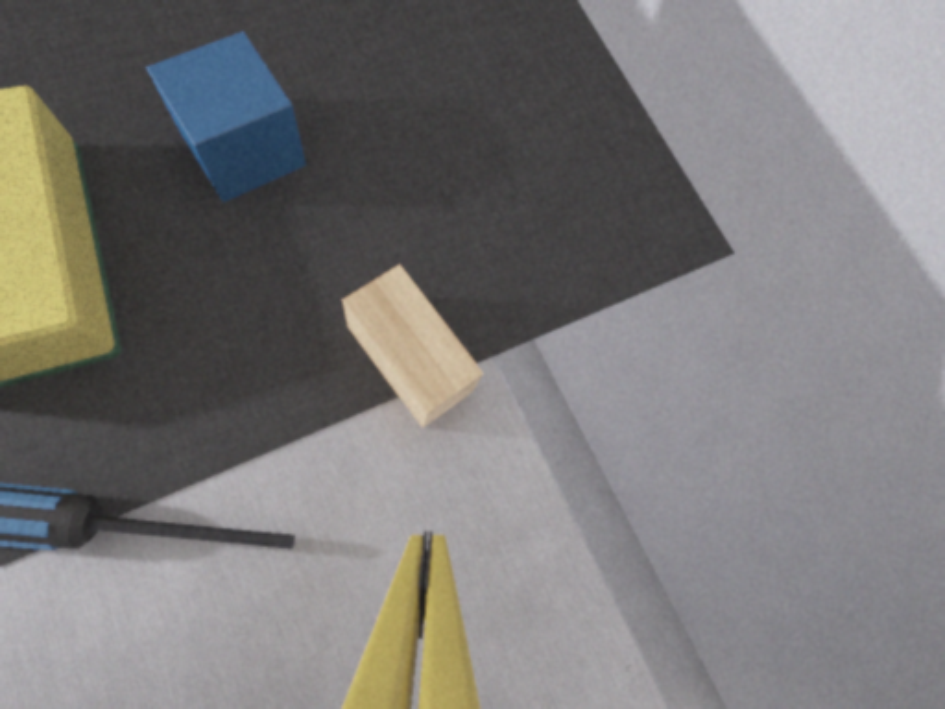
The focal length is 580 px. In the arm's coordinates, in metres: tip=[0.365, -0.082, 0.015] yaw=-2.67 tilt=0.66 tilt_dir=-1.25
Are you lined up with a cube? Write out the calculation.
Cube: pixel (231, 115)
Going straight down, the gripper lands at: (417, 547)
Gap right in the picture ≈ -0.085 m
Gap up in the picture ≈ 0.172 m
Picture right, in the arm's axes = (cos(yaw), sin(yaw)) = (cos(-2.67), sin(-2.67)) = (-0.891, -0.454)
Picture up, in the arm's axes = (-sin(yaw), cos(yaw)) = (0.454, -0.891)
Move = gap right * picture right + gap up * picture up = -0.085 * (-0.891, -0.454) + 0.172 * (0.454, -0.891) = (0.154, -0.115) m
New position = tip + move = (0.365, -0.082) + (0.154, -0.115) = (0.519, -0.197) m
Distance to move = sqrt(0.154^2 + (-0.115)^2) = 0.192 m
Lined up (within 0.02 m)? 0.192 >= 0.02, so no
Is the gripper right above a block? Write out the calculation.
Block: pixel (410, 346)
Going straight down, the gripper lands at: (417, 547)
Gap right in the picture ≈ -0.007 m
Gap up in the picture ≈ 0.078 m
Picture right, in the arm's axes = (cos(yaw), sin(yaw)) = (cos(-2.67), sin(-2.67)) = (-0.891, -0.454)
Picture up, in the arm's axes = (-sin(yaw), cos(yaw)) = (0.454, -0.891)
Move = gap right * picture right + gap up * picture up = -0.007 * (-0.891, -0.454) + 0.078 * (0.454, -0.891) = (0.042, -0.066) m
New position = tip + move = (0.365, -0.082) + (0.042, -0.066) = (0.407, -0.148) m
Distance to move = sqrt(0.042^2 + (-0.066)^2) = 0.078 m
Lined up (within 0.02 m)? 0.078 >= 0.02, so no
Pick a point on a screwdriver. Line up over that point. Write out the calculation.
Screwdriver: pixel (83, 519)
Going straight down, the gripper lands at: (417, 547)
Gap right in the picture ≈ -0.124 m
Gap up in the picture ≈ 0.009 m
Picture right, in the arm's axes = (cos(yaw), sin(yaw)) = (cos(-2.67), sin(-2.67)) = (-0.891, -0.454)
Picture up, in the arm's axes = (-sin(yaw), cos(yaw)) = (0.454, -0.891)
Move = gap right * picture right + gap up * picture up = -0.124 * (-0.891, -0.454) + 0.009 * (0.454, -0.891) = (0.115, 0.048) m
New position = tip + move = (0.365, -0.082) + (0.115, 0.048) = (0.480, -0.034) m
Distance to move = sqrt(0.115^2 + 0.048^2) = 0.125 m
Lined up before moving (within 0.02 m)? 0.125 >= 0.02, so no
